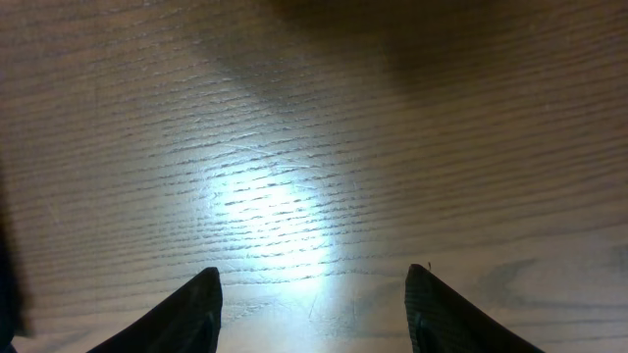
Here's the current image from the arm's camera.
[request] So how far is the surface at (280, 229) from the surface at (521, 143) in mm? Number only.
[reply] 131
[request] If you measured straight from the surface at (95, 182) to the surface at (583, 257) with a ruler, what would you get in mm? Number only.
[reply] 278
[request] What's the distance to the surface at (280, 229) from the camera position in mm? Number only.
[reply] 173
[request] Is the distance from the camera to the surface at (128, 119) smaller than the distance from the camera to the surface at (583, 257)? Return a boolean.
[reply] True
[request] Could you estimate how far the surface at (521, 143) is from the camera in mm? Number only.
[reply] 159
